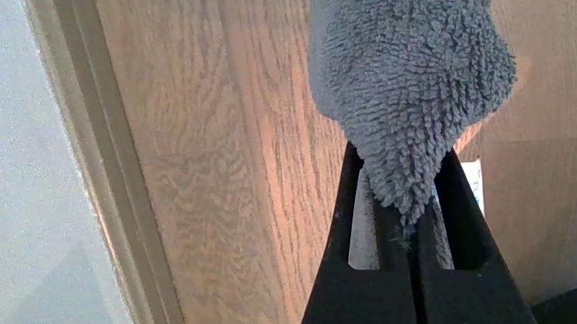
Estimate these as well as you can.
Q1. Estimate how far from the lens the spot at pixel column 540, row 23 is. Report lengths in metres.
A1. About 0.409 m.

Q2. How far does the spot at pixel column 273, row 307 lie from the point of view of this shot (metres)?
A2. About 0.591 m.

Q3. Which one is less deep in the scene, the spot at pixel column 513, row 151 or the spot at pixel column 14, row 194?
A3. The spot at pixel column 14, row 194.

Q4. Depth estimate for the spot at pixel column 526, row 123, please. Report lengths in metres.
A4. About 0.452 m.

